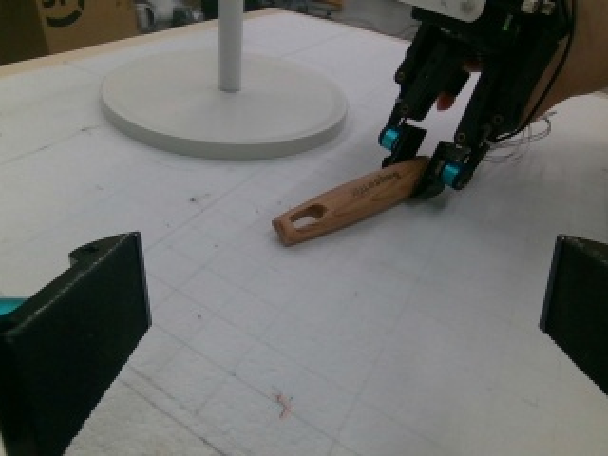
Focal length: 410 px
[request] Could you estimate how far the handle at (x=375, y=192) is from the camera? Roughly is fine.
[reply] 10 in
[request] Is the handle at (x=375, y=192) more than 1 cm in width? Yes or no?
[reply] Yes
